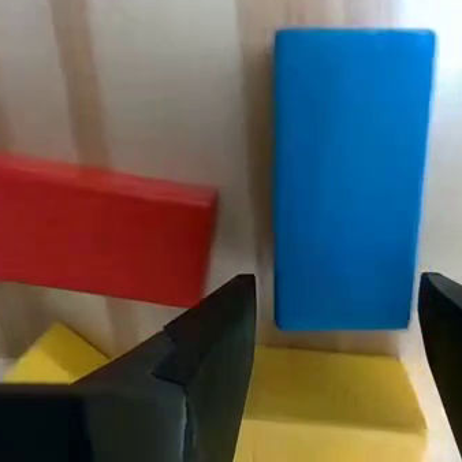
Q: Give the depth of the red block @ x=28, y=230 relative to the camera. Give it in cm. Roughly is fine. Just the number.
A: 10
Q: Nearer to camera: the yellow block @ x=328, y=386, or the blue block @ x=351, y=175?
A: blue block
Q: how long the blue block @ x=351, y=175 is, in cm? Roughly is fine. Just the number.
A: 6
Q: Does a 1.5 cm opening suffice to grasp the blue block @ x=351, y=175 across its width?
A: no
